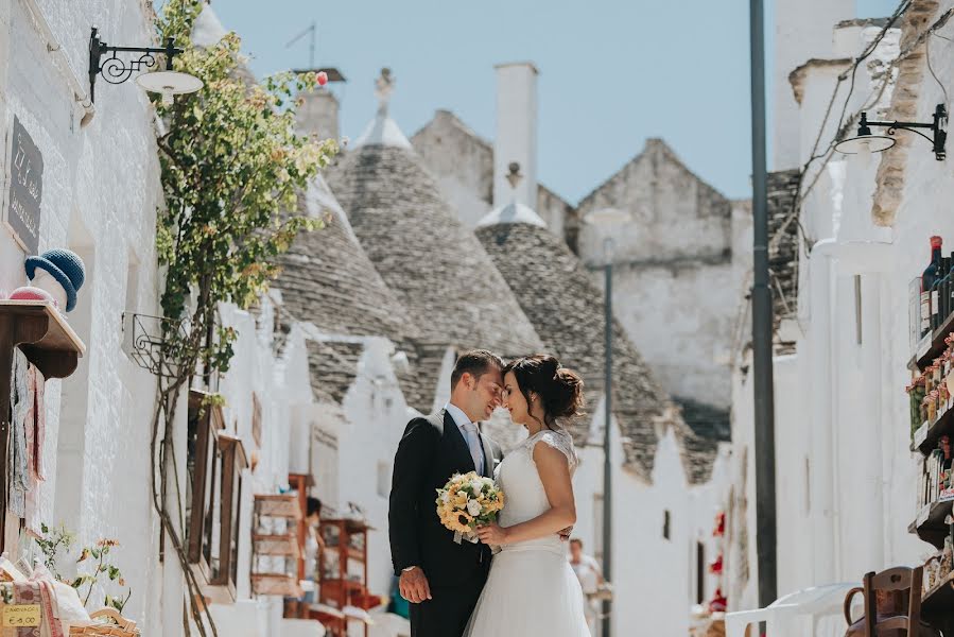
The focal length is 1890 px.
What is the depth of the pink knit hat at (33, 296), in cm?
773.0
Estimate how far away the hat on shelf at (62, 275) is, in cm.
859.4
